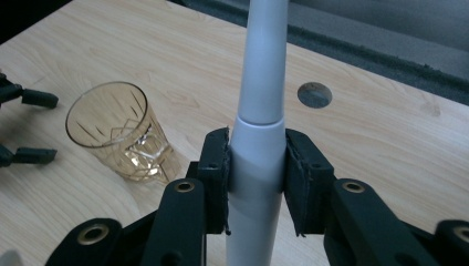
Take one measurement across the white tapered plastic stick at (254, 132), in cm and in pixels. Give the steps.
Real size ~ 1.8 cm
Edges: (234, 132), (285, 133)
Size in pixels = sqrt((285 - 234)**2 + (133 - 132)**2) = 51 px
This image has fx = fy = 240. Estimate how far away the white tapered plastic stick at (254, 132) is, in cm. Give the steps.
Depth = focal length * real size / size in pixels = 240 * 1.8 / 51 = 8.5 cm
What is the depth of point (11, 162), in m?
0.276
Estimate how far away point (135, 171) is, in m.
0.259
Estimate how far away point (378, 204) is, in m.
0.062
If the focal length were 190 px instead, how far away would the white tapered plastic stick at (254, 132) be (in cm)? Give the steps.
Depth = focal length * real size / size in pixels = 190 * 1.8 / 51 = 6.7 cm
